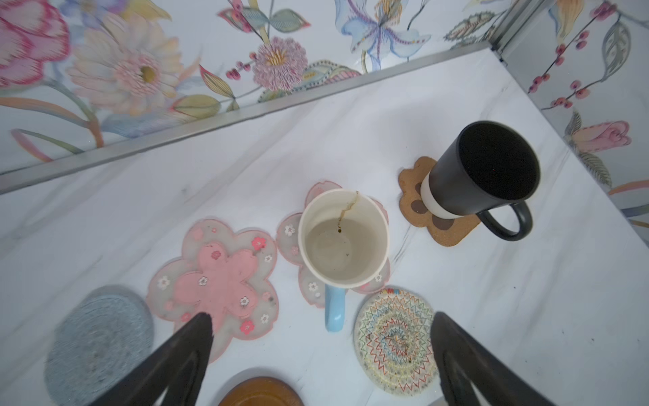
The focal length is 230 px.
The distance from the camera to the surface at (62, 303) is 264 millimeters.
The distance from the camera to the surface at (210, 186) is 322 millimeters.
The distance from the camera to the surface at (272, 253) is 295 millimeters.
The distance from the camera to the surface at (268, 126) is 360 millimeters.
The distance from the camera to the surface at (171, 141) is 347 millimeters.
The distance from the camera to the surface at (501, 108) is 401 millimeters.
